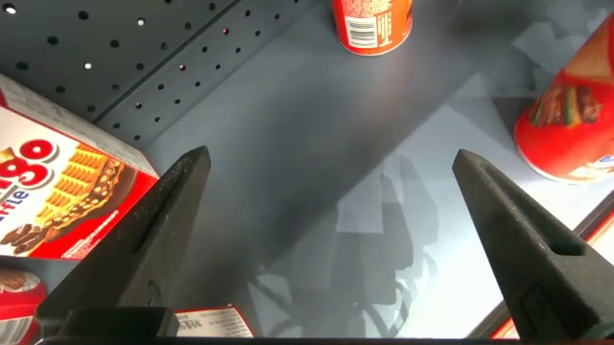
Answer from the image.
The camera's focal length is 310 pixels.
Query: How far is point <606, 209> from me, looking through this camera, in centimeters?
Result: 20.2 cm.
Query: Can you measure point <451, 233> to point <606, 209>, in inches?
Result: 3.9 in.
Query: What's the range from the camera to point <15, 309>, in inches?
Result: 9.3 in.
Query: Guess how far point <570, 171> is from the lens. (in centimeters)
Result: 19.5 cm.
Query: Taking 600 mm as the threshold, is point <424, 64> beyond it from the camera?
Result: No.
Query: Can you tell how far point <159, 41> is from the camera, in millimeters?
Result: 239 mm.
